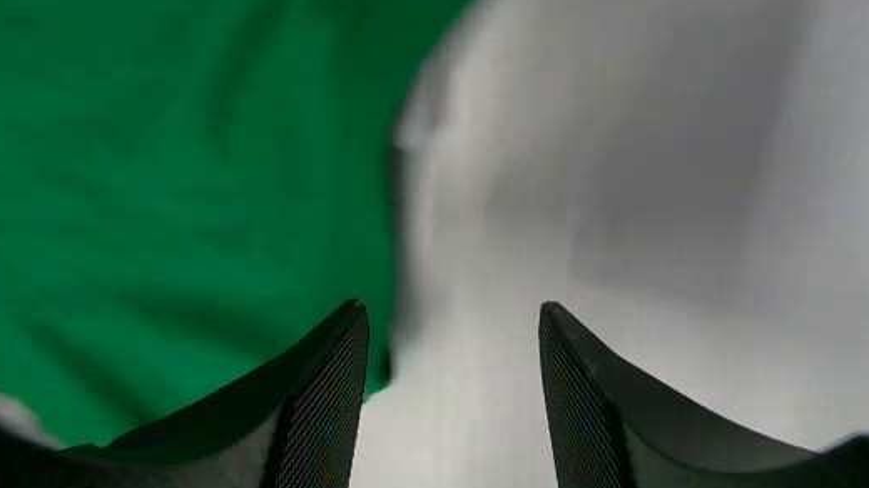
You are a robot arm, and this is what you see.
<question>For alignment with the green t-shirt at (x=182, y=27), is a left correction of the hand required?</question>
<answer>yep</answer>
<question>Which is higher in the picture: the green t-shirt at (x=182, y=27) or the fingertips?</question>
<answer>the green t-shirt at (x=182, y=27)</answer>
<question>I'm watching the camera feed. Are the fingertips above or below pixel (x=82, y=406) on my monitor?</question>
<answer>above</answer>
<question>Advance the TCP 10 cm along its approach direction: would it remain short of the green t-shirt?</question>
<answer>nope</answer>
